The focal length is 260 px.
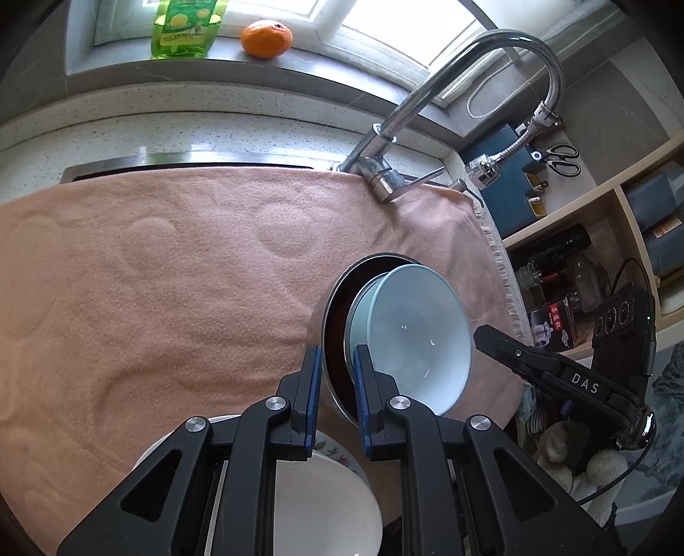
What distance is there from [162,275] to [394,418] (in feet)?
0.650

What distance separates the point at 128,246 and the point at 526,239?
0.659 m

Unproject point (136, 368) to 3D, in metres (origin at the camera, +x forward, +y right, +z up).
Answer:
(0.146, -0.149, -0.062)

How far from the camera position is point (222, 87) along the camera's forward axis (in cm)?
26.4

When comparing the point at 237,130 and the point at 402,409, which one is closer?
the point at 402,409

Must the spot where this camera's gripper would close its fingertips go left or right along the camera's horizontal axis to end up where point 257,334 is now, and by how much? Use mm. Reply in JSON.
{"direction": "left", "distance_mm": 64}

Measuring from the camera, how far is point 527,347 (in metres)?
0.149

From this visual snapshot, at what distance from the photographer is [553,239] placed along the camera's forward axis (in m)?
0.453

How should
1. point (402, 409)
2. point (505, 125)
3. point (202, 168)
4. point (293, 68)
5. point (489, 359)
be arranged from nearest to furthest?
point (402, 409)
point (202, 168)
point (293, 68)
point (489, 359)
point (505, 125)

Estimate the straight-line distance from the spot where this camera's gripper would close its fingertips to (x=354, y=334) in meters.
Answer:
0.023

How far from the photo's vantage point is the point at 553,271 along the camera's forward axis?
0.514 metres

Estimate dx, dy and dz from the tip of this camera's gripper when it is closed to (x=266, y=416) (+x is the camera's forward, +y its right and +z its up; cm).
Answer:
(-5.8, -2.2, -0.6)

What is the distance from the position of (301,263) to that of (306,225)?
4.5cm

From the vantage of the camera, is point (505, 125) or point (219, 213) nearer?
point (219, 213)

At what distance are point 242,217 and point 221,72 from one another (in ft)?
0.787

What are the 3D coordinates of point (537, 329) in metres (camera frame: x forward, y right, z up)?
(0.459, 0.449, -0.101)

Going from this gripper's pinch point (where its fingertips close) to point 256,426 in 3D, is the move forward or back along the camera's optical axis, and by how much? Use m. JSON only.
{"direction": "back", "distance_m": 0.063}

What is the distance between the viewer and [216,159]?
276mm

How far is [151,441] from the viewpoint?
0.134m

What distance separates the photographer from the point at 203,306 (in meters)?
0.189

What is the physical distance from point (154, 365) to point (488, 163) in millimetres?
485

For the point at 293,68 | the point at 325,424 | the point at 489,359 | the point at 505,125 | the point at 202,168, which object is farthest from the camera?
the point at 505,125

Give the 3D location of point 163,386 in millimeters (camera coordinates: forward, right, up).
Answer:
(154, -129, -76)

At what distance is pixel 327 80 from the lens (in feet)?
1.056

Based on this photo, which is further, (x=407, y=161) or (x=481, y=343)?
(x=407, y=161)

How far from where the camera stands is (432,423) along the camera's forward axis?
0.225 feet

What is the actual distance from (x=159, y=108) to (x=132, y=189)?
0.594ft
